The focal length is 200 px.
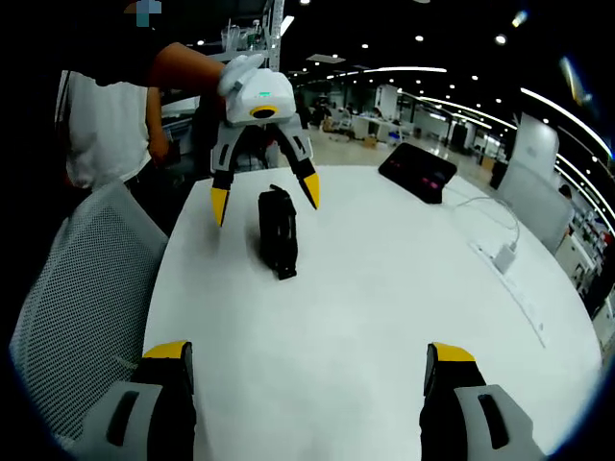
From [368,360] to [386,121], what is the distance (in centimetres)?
500.2

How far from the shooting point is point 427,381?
0.247 ft

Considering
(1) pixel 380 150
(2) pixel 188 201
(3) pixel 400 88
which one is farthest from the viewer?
(3) pixel 400 88

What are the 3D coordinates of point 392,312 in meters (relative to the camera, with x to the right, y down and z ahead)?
(0.097, 0.080, 0.216)

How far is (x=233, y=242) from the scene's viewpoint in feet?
0.973

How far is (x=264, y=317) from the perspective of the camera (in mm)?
209

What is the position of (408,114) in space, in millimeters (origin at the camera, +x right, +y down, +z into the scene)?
(2751, -3608, 4333)

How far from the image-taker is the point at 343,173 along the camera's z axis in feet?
1.702

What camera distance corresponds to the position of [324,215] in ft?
1.174

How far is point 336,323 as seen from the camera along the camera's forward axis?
207 mm

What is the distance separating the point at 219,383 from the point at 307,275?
0.167 metres

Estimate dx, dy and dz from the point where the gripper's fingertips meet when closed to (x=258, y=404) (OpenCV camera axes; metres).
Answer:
(-0.049, 0.081, 0.010)

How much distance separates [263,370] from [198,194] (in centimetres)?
42.3

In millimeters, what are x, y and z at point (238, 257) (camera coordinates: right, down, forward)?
(-100, 19, 273)

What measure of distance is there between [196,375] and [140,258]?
0.743 feet

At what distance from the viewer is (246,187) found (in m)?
0.454

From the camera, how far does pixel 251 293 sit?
23.1 centimetres

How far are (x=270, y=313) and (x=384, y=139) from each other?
464.1 cm

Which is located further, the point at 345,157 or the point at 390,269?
the point at 345,157

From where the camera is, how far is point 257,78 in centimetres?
15.7

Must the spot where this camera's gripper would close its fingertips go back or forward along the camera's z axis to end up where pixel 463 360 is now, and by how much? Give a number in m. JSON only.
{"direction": "back", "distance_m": 0.056}

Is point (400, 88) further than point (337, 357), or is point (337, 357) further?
point (400, 88)

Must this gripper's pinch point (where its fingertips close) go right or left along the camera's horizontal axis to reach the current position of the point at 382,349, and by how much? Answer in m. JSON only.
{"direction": "right", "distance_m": 0.072}

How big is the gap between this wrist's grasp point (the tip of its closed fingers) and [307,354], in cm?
7.0

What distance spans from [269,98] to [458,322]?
0.342 meters

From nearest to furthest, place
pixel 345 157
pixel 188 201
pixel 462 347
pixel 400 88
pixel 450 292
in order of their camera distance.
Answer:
pixel 462 347
pixel 450 292
pixel 188 201
pixel 345 157
pixel 400 88

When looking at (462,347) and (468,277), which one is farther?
(468,277)
